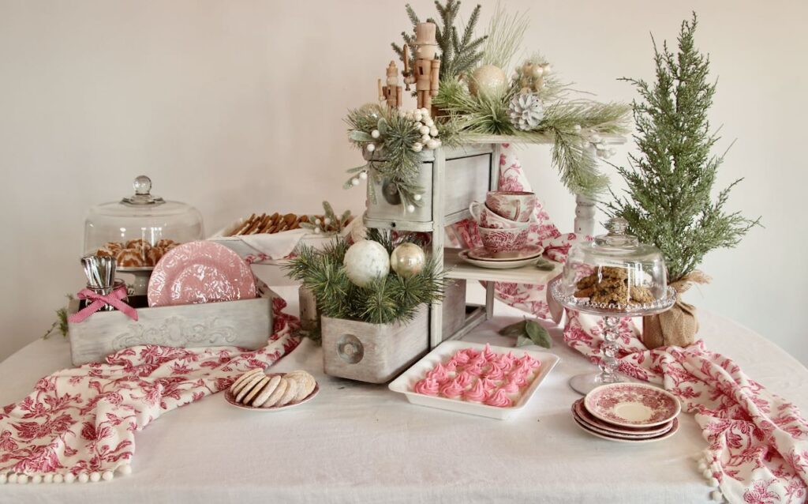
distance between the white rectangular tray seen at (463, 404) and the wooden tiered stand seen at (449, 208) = 36 centimeters.
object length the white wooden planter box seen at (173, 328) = 34 centimeters.
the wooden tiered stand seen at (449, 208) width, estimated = 36 centimeters.
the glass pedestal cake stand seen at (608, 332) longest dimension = 21 centimeters.
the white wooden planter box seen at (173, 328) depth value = 182 centimeters.
